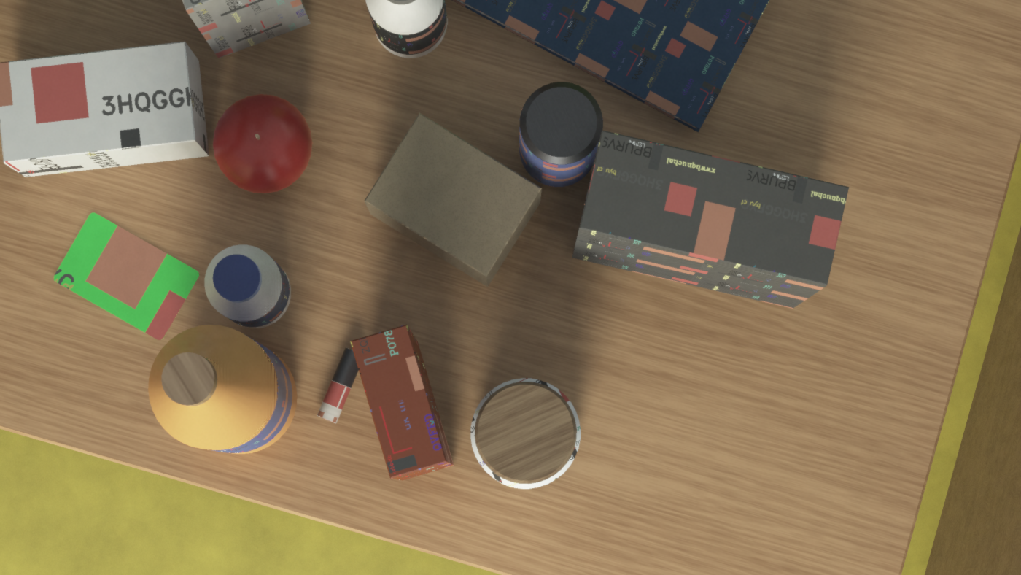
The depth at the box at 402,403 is 5.4 ft.
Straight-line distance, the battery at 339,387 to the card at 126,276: 0.5 ft.
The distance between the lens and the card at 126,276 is 6.0 ft.
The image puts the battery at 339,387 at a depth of 6.0 ft.
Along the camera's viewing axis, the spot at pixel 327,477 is 6.0 ft out.
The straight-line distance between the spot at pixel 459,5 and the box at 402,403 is 1.1 ft.
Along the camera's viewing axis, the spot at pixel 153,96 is 5.8 ft out.
